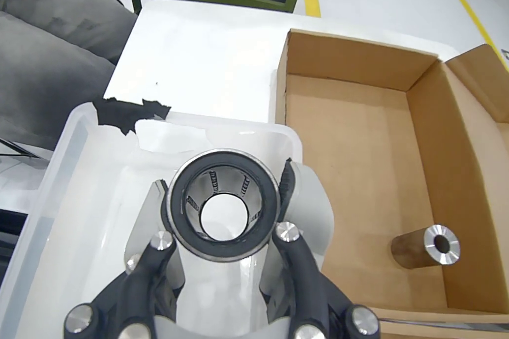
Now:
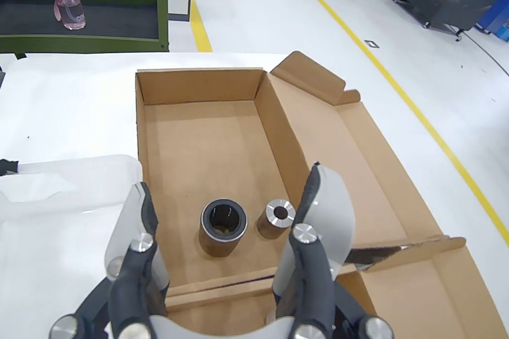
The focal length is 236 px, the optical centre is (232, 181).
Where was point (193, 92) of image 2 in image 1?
[341, 68]
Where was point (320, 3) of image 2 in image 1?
out of view
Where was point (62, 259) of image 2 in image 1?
hidden
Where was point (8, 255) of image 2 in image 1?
[124, 202]
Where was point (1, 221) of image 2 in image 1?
[122, 164]
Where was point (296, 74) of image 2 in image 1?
[472, 72]
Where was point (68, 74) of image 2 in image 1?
[203, 23]
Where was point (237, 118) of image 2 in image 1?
[383, 110]
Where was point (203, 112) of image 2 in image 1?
[345, 94]
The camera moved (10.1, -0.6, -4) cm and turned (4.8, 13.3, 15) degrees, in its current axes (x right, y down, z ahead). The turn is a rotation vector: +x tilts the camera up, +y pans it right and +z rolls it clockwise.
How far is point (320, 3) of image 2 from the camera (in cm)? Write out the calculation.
In image 1: out of view, so can't triangulate
Depth by eye ≈ 224.4 cm
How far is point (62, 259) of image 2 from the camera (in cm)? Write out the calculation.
In image 1: hidden, so can't triangulate
Depth by eye ≈ 28.0 cm
